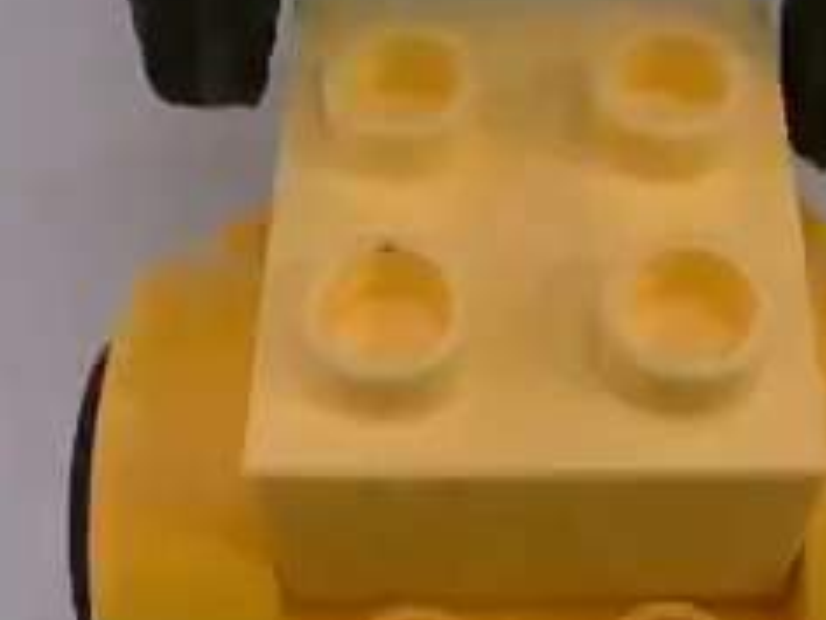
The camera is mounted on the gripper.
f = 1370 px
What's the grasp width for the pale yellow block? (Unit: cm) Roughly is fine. 3 centimetres
